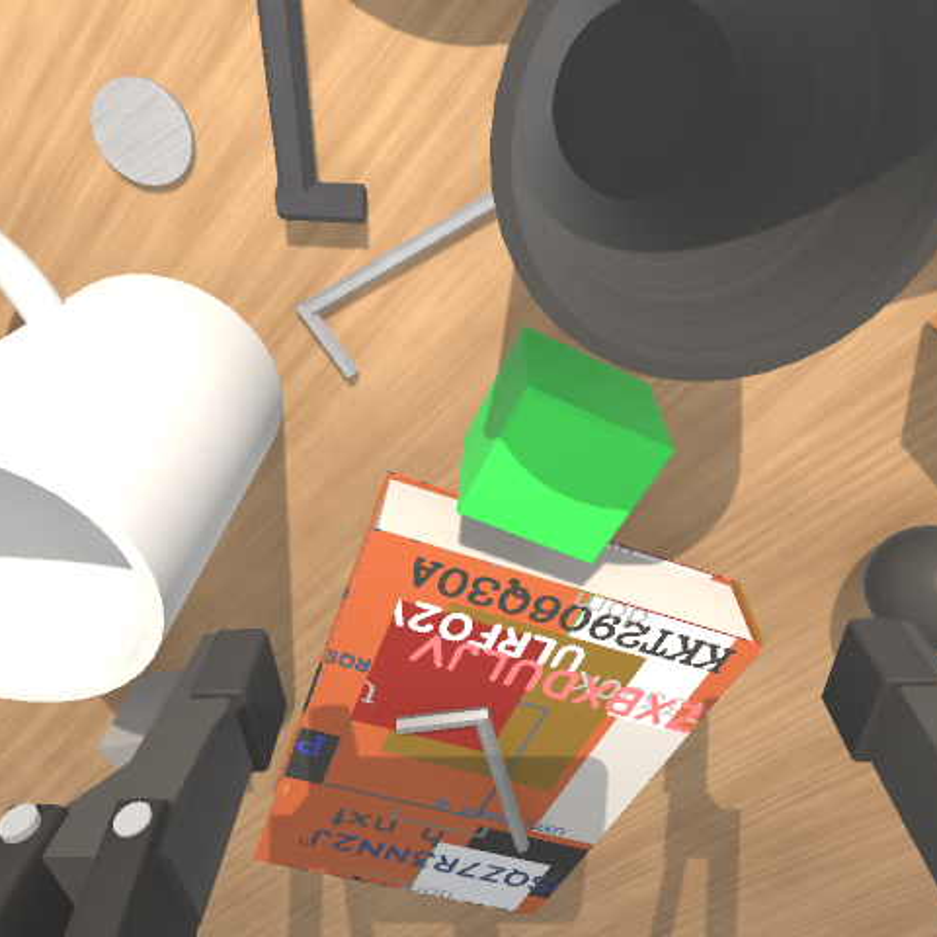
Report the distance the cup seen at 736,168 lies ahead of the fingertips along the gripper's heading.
76 mm forward.

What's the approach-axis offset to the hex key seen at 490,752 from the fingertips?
60 mm.

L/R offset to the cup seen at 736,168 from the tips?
Just about 43 mm right.

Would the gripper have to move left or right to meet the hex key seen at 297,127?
Hmm, left.

